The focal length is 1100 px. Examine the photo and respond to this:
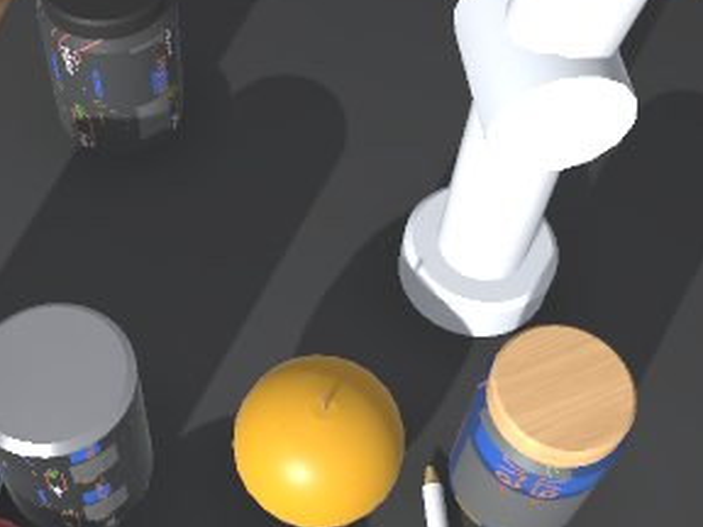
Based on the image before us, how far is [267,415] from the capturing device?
20.35 inches

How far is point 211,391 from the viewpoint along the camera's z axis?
0.598 metres

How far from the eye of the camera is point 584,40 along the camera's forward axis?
44.9 cm

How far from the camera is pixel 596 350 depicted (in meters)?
0.503

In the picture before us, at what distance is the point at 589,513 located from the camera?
1.904 ft

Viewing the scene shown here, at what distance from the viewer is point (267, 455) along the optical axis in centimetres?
51.2

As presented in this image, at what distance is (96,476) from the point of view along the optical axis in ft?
1.623
